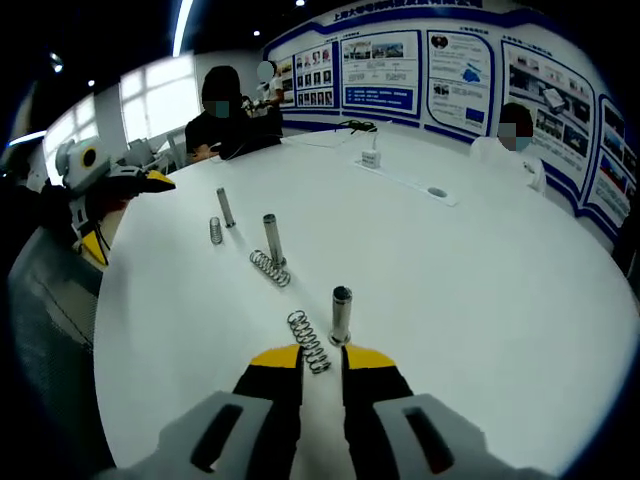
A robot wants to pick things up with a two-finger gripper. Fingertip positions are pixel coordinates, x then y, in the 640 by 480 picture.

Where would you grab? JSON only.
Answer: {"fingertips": [[258, 248], [287, 248]]}

